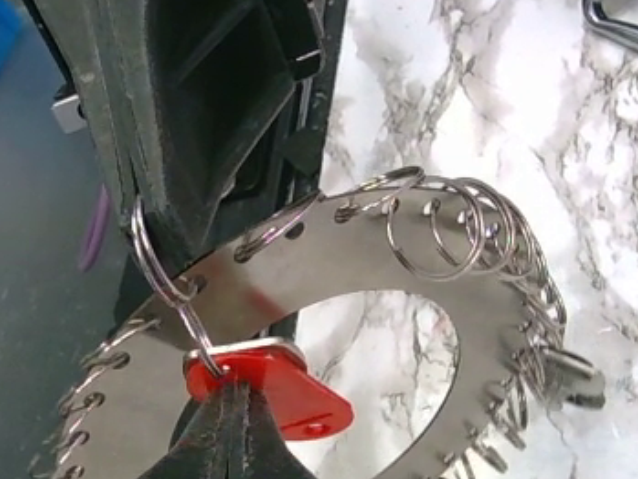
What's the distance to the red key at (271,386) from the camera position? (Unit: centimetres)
about 14.5 centimetres

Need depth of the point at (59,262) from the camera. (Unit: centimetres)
about 57.8 centimetres

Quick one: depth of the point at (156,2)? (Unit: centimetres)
about 14.1 centimetres

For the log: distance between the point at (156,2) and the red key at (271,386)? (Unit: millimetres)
about 79 millimetres

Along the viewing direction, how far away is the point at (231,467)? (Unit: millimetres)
about 100 millimetres

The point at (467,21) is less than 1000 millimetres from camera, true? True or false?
true

